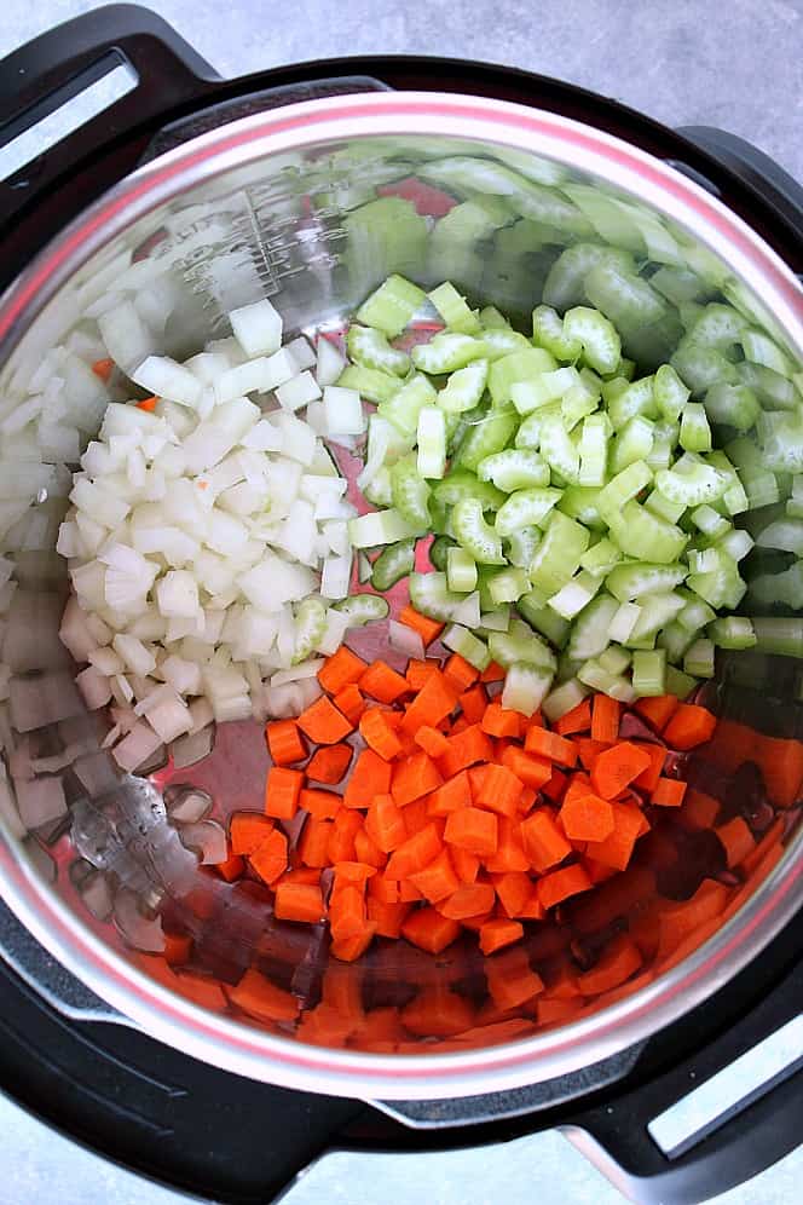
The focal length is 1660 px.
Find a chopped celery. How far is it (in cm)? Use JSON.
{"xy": [558, 553], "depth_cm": 40.8}
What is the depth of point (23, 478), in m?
0.40
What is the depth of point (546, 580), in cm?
41.1
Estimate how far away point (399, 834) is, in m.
0.41
